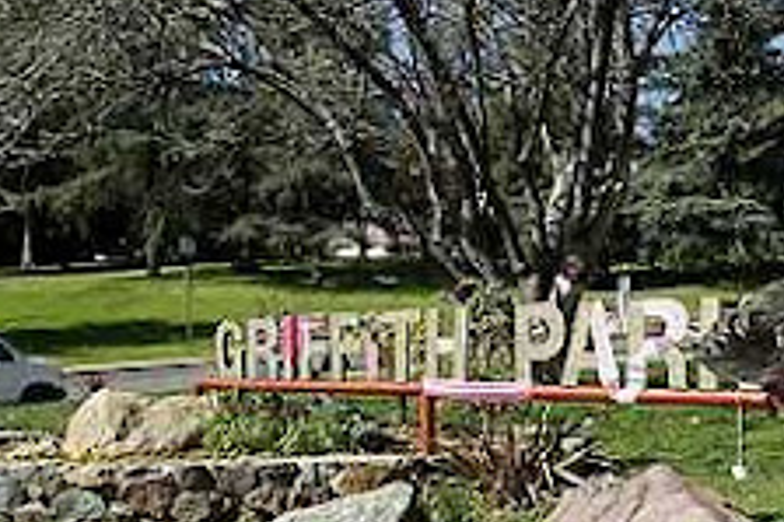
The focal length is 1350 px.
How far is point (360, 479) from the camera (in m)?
8.391
